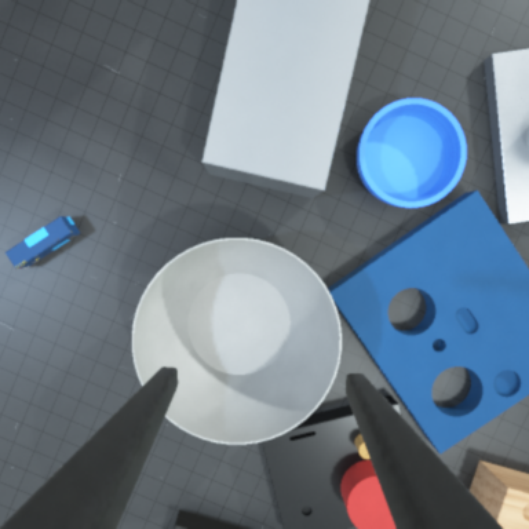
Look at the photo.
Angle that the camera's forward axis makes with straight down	4°
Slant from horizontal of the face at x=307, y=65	0°
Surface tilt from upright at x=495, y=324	90°
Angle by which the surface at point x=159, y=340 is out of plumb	28°
